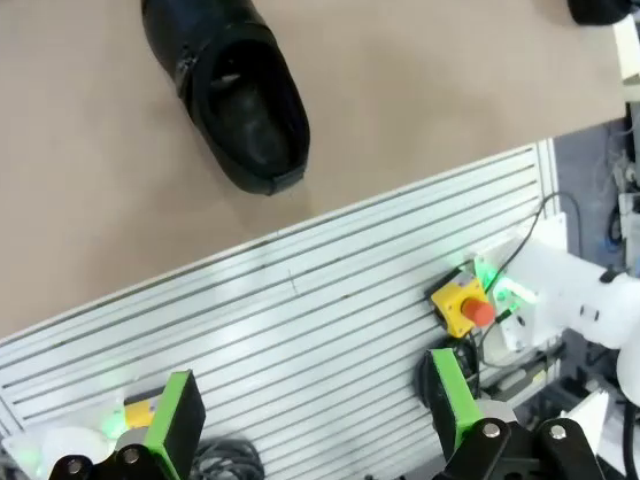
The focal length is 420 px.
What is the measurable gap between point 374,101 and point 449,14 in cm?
14.8

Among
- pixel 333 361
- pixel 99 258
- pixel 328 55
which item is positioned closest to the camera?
pixel 99 258

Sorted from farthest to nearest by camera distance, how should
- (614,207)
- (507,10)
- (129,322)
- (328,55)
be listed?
1. (614,207)
2. (129,322)
3. (507,10)
4. (328,55)

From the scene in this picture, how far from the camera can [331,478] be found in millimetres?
701

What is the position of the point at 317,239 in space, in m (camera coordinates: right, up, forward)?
(-0.003, 0.001, 0.570)

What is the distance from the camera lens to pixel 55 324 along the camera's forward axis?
1.550 feet

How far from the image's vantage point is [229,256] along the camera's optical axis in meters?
0.534

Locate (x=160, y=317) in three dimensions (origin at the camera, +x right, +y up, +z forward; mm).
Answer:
(-212, -102, 521)

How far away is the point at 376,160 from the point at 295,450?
508 mm

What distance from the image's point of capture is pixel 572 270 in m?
0.580

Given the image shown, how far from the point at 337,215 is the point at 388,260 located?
4.41 inches

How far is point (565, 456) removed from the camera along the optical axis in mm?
78

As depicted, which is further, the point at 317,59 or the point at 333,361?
the point at 333,361

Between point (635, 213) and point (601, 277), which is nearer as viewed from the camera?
point (601, 277)

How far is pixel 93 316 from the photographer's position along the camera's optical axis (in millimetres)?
489

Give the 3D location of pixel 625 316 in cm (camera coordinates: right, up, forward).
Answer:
(42.5, -10.2, 46.3)

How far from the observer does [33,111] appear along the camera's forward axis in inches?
11.74

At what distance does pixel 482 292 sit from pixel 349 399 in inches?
10.92

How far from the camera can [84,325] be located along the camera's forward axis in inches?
19.16

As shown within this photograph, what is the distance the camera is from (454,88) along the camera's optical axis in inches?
17.15

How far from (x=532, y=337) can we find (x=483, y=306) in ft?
0.569

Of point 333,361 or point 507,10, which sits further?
point 333,361

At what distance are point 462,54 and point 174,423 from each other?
464 millimetres
